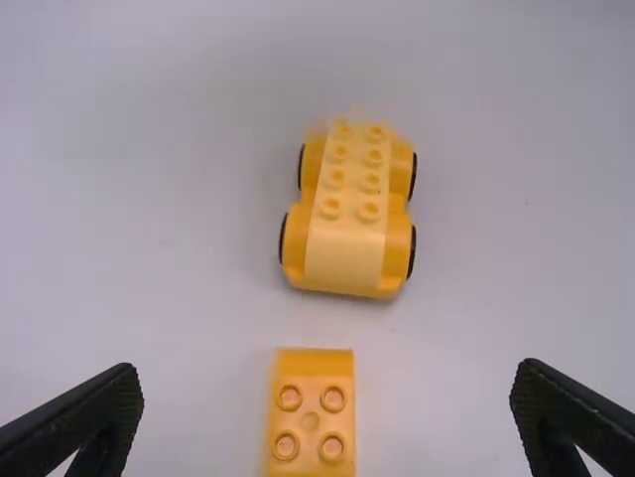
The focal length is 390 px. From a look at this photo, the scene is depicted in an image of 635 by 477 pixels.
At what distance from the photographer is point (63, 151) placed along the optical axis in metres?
0.237

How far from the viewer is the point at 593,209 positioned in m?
0.213

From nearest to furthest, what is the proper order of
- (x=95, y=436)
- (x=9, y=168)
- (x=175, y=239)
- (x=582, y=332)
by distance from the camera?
(x=95, y=436) < (x=582, y=332) < (x=175, y=239) < (x=9, y=168)

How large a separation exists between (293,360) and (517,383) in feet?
0.266

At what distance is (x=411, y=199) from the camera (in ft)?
0.711

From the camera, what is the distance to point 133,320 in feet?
0.584

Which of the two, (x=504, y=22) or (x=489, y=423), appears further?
(x=504, y=22)

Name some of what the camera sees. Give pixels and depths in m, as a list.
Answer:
- yellow block (311, 413): 0.134 m

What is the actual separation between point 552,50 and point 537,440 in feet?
1.034

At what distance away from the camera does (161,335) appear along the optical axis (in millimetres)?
174

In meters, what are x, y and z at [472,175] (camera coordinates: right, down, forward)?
(0.086, -0.039, 0.227)

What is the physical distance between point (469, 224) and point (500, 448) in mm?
108

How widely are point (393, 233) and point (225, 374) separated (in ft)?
0.306

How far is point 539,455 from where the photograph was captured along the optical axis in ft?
0.274

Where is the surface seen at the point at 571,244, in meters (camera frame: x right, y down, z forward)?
(0.128, 0.001, 0.200)

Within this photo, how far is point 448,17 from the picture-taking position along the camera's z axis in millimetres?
324

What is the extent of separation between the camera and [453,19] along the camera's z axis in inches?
12.68

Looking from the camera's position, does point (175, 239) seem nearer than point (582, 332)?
No
